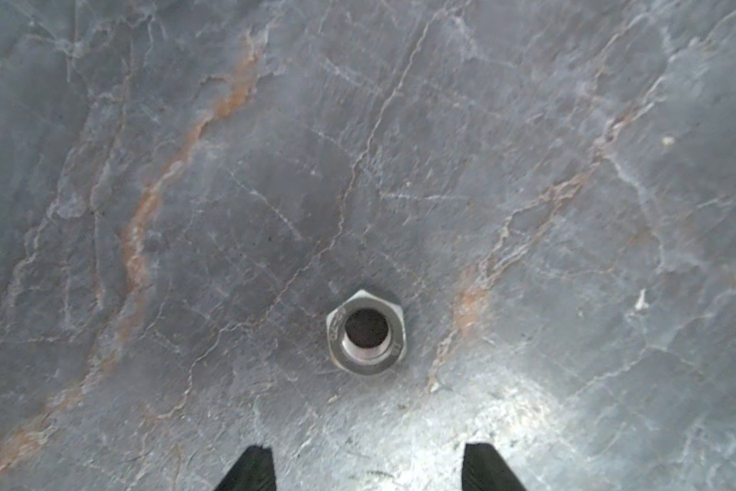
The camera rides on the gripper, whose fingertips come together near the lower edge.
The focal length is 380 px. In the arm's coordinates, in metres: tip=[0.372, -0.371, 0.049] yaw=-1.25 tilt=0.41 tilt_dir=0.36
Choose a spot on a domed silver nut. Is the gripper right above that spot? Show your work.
Domed silver nut: pixel (365, 323)
Going straight down, the gripper lands at: (362, 403)
Offset right in the picture ≈ 0.001 m
Offset up in the picture ≈ 0.026 m
Picture right, in the arm's axes = (cos(yaw), sin(yaw)) = (cos(-1.25), sin(-1.25)) = (0.315, -0.949)
Picture up, in the arm's axes = (-sin(yaw), cos(yaw)) = (0.949, 0.315)
Move = offset right * picture right + offset up * picture up = 0.001 * (0.315, -0.949) + 0.026 * (0.949, 0.315) = (0.025, 0.007) m
New position = tip + move = (0.372, -0.371) + (0.025, 0.007) = (0.397, -0.364) m
Distance to move = sqrt(0.025^2 + 0.007^2) = 0.026 m
Lined up (within 0.02 m)? 0.026 >= 0.02, so no
